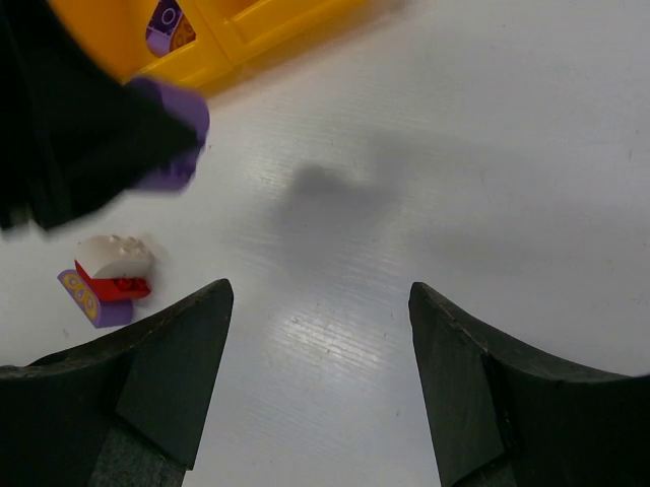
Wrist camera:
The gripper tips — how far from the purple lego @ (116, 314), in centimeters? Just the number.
23.6
